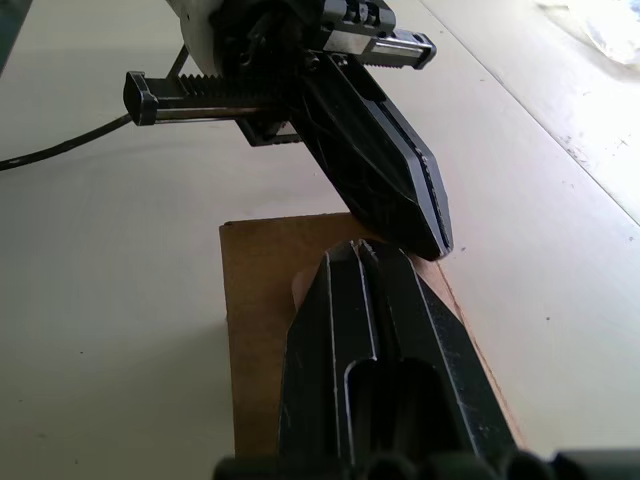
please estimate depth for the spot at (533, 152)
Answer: I'd say 254 millimetres.
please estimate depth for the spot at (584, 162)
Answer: I'd say 255 millimetres.
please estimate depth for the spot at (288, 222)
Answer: I'd say 125 millimetres.
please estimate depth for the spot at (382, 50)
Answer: I'd say 145 millimetres.
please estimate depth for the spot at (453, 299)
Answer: I'd say 103 millimetres.
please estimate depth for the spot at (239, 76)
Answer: I'd say 131 millimetres.
